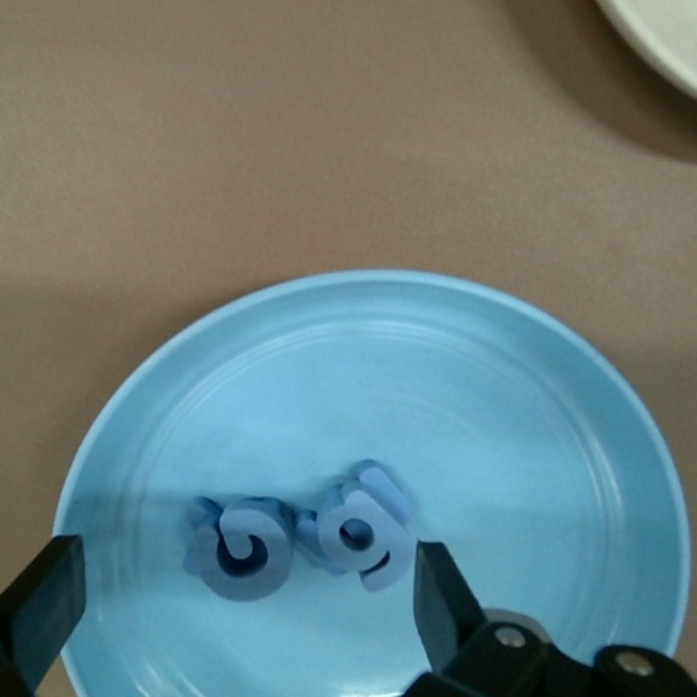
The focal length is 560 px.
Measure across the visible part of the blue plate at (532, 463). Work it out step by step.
True span ~ 18.3 cm
Edges: (60, 504), (671, 463)
Span in the image = sqrt((671 - 60)**2 + (504 - 463)**2) = 612 px
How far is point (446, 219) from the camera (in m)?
0.18
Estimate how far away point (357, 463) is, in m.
0.19
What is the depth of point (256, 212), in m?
0.18
